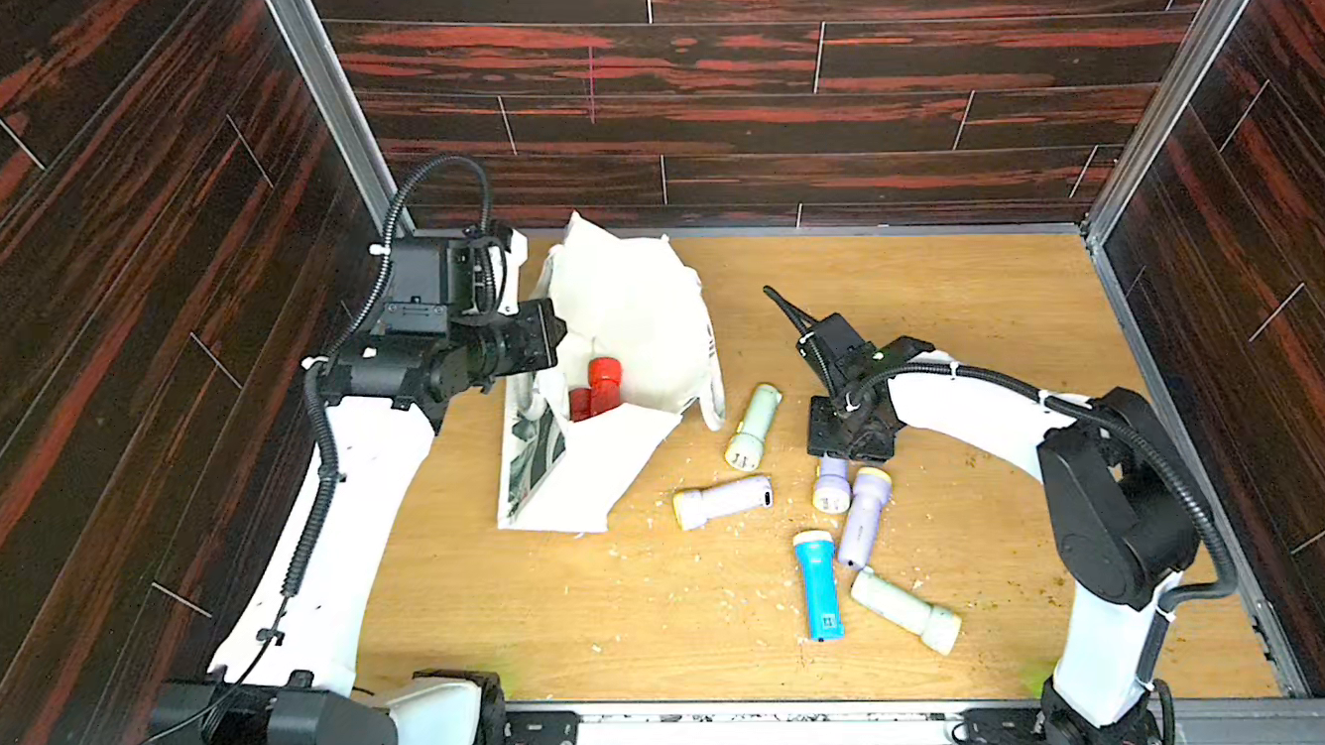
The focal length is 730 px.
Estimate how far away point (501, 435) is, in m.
0.918
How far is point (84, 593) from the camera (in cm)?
63.9
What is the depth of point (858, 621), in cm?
83.1
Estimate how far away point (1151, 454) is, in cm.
51.4
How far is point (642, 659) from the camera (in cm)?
81.9
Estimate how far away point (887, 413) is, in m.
0.686
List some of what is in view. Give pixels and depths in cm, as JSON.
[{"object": "blue flashlight", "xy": [817, 552], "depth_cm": 85.3}]
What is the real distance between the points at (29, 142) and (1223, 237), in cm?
126.6
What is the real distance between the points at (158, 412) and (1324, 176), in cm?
124.3
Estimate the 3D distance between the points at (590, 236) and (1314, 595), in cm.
91.3
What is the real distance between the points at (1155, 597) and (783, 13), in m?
0.747
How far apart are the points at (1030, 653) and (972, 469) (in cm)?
22.4
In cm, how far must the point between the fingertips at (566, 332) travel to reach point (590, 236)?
12.8
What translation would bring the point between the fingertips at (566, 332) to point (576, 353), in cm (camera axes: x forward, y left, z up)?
23.8, 3.4, -3.9
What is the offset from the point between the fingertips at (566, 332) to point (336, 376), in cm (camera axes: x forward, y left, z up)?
-26.5, 10.6, -1.9
